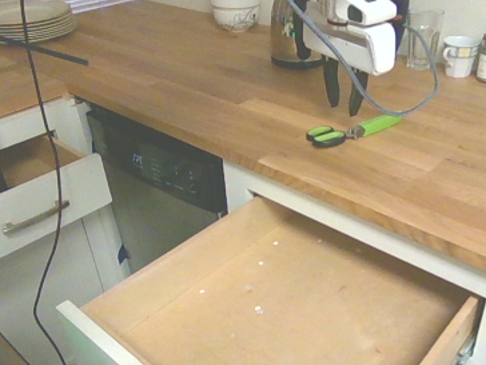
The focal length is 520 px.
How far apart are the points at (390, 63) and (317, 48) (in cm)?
15.9
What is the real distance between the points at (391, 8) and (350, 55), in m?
0.099
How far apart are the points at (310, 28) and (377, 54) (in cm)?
17.2
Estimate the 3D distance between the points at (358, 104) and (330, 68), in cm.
8.1
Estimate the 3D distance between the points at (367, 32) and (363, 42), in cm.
3.0
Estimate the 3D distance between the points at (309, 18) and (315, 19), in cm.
1.9
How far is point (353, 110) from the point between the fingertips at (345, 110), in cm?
3.4
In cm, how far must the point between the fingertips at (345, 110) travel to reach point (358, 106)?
3.6
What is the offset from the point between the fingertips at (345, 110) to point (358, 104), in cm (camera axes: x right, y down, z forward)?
2.0, -0.5, -3.1
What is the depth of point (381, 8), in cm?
78.4
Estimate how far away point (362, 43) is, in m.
0.822
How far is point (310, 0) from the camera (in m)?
0.911
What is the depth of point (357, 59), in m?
0.842
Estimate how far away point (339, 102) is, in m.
0.958
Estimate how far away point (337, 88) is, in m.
0.940
